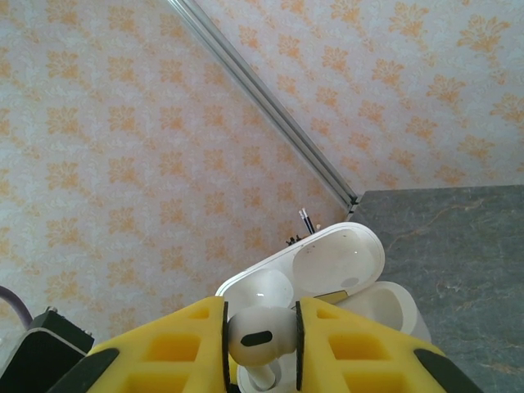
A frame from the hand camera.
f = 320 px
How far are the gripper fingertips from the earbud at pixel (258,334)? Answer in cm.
1.2 centimetres
